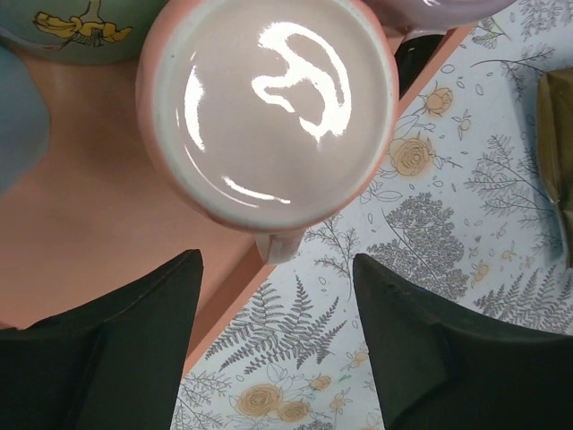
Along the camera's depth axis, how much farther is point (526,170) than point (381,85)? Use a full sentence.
The depth offset of point (526,170) relative to point (381,85) is 7 in.
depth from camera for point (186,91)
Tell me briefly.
The camera is separated from point (186,91) by 4 in.
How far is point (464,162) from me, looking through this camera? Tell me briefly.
Looking through the camera, point (464,162) is about 10 in away.
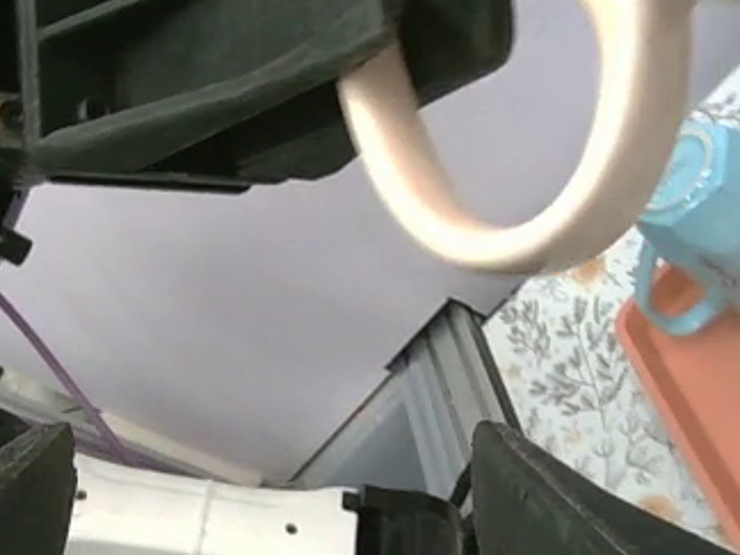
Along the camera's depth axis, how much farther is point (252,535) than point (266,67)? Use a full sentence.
The depth offset of point (252,535) relative to point (266,67) is 14 in.
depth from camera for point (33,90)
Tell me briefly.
The camera is separated from point (33,90) by 6 in.
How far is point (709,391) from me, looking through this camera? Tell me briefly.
Looking through the camera, point (709,391) is about 21 in away.
